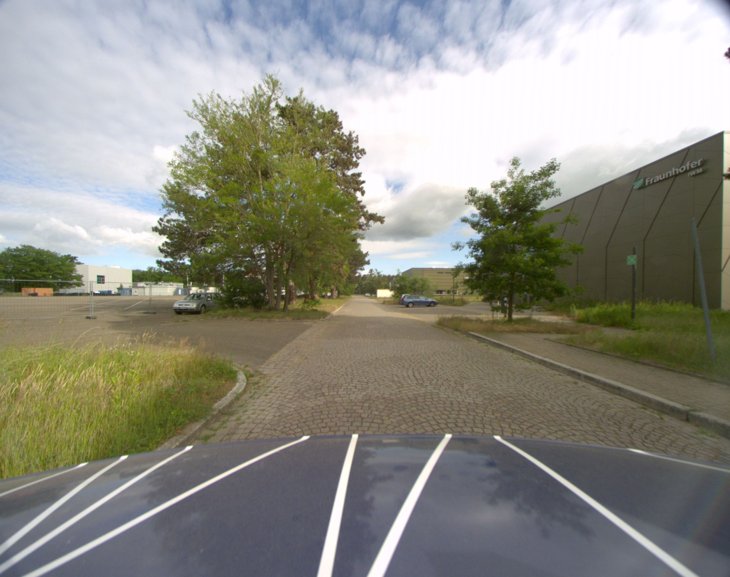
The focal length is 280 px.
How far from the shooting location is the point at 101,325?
12505 millimetres

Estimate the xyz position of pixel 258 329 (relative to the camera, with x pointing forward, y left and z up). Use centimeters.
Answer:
(1210, 474, -184)

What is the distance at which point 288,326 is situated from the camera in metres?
13.5

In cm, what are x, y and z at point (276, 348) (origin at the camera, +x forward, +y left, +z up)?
(816, 267, -181)

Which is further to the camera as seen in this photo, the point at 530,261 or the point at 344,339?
the point at 530,261

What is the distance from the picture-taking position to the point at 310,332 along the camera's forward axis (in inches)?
472

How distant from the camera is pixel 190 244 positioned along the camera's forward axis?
20698 mm

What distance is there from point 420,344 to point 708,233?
19.0 m

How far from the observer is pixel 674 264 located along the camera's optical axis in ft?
57.2

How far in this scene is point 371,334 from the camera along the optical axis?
10952 mm

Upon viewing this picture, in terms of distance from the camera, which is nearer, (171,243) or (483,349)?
(483,349)

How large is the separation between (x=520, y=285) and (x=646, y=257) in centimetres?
1274

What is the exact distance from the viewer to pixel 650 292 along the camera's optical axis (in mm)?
18777

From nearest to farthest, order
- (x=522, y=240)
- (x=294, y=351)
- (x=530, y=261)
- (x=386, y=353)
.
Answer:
(x=386, y=353) < (x=294, y=351) < (x=522, y=240) < (x=530, y=261)

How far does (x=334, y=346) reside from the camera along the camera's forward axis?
8557 millimetres

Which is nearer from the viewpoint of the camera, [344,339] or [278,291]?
[344,339]

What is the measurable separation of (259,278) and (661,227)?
27.0m

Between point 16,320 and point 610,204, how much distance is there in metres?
38.5

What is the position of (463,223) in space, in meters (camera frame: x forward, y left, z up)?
(14.12, -4.91, 3.23)

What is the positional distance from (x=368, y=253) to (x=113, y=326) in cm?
4452

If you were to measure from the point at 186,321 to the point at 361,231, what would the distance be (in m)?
11.9

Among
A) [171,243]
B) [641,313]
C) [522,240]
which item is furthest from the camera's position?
[171,243]

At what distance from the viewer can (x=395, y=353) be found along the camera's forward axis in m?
7.51
